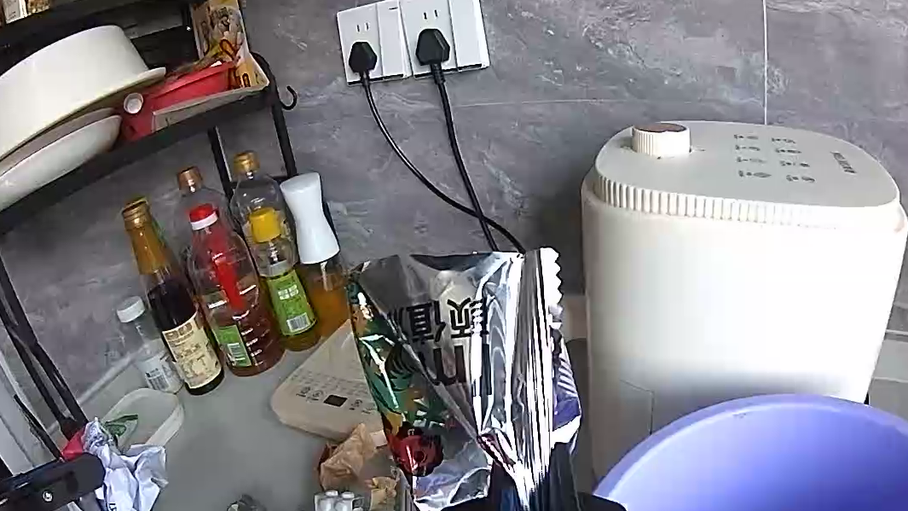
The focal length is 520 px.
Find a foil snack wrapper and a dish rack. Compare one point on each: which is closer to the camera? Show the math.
Foil snack wrapper: at (459, 337), depth ≈ 12.0 cm
Dish rack: at (165, 10), depth ≈ 48.4 cm
Compare the depths: 12.0 < 48.4
Closer to the camera: foil snack wrapper
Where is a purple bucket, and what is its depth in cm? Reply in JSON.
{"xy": [829, 495], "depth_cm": 23.8}
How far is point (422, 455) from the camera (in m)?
0.126
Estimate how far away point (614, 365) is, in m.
0.313
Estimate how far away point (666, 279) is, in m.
0.263
